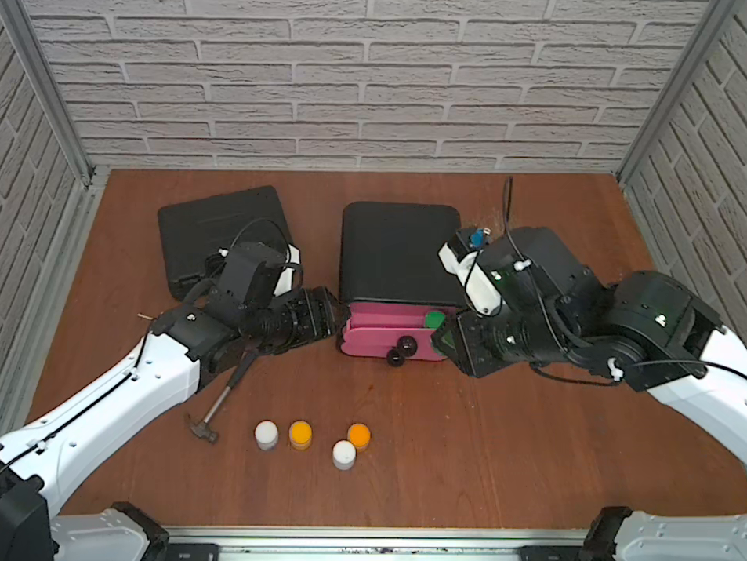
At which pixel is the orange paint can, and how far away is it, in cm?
(358, 434), 85.3 cm
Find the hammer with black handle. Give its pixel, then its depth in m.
(204, 429), 0.872 m
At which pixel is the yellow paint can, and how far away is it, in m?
(300, 435), 0.849 m
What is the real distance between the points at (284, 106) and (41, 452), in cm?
82.7
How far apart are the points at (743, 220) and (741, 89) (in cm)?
21.3
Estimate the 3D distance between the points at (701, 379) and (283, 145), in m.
0.94
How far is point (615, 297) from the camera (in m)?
0.45
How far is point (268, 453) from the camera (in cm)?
86.3
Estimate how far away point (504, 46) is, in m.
1.04
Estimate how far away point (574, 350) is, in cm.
45.4
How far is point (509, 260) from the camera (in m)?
0.47
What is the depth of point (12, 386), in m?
0.98
